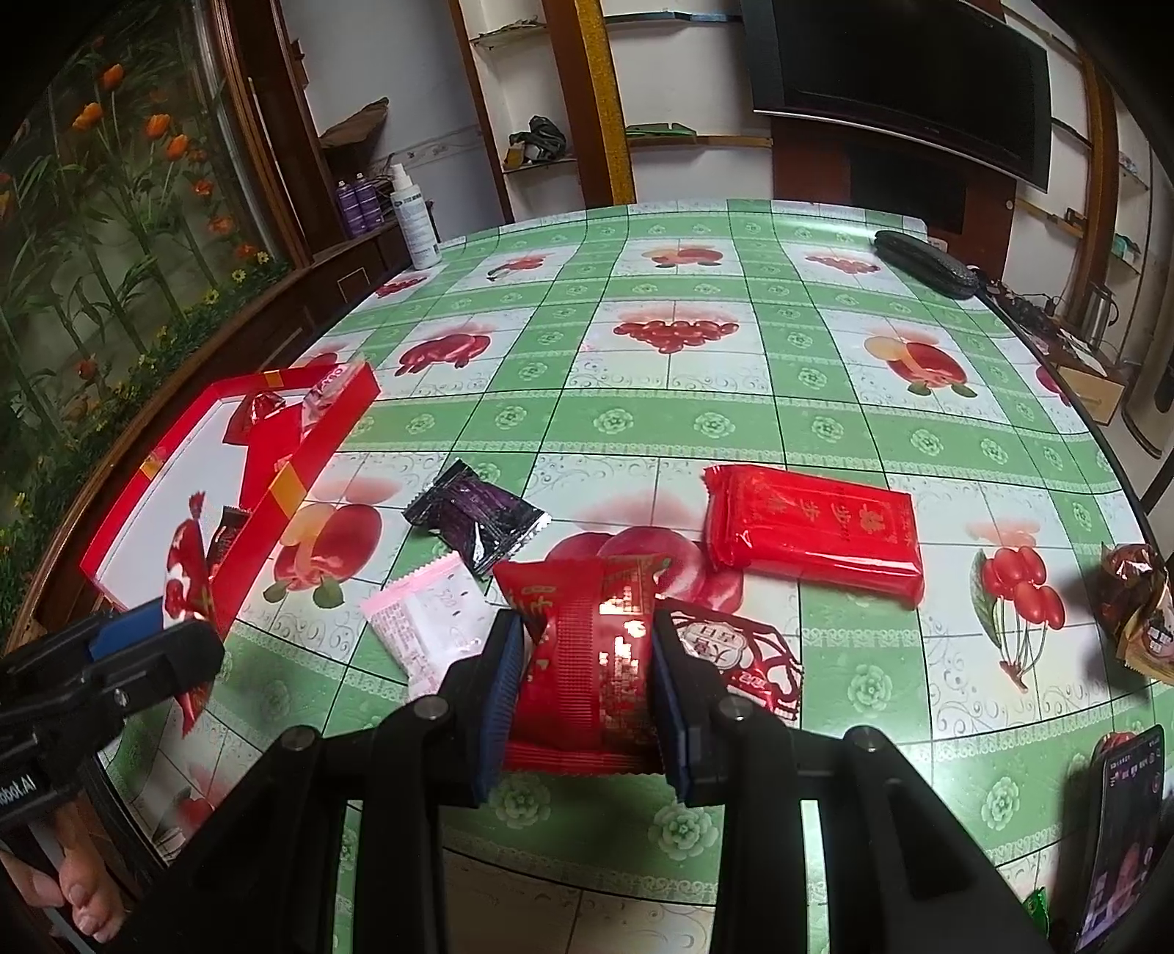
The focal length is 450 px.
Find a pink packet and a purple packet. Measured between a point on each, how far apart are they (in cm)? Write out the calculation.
Pink packet: pixel (434, 617), depth: about 17.8 cm
Purple packet: pixel (478, 518), depth: about 21.1 cm
Offset in the image plane: about 4.3 cm
Depth offset = 21.1 - 17.8 = 3.3 cm
Distance = sqrt(offset in the image plane^2 + depth offset^2) = sqrt(4.3^2 + 3.3^2) = 5.4 cm
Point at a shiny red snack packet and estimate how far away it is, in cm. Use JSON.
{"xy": [772, 521], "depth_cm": 17.9}
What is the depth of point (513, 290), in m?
0.436
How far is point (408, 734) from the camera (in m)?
0.070
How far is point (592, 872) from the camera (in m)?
0.117
